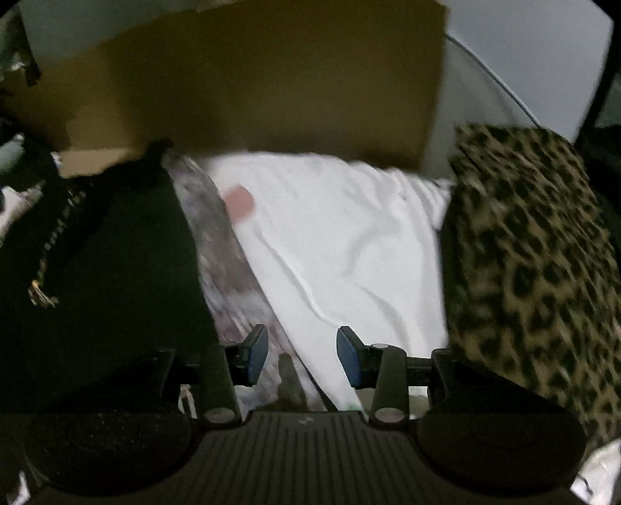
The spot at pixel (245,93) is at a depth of twenty-seven centimetres.
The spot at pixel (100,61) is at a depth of twenty-six centimetres.
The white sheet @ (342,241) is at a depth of twenty-four centimetres.
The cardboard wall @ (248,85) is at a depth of twenty-six centimetres.
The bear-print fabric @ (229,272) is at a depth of twenty-two centimetres.
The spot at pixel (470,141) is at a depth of twenty-two centimetres.
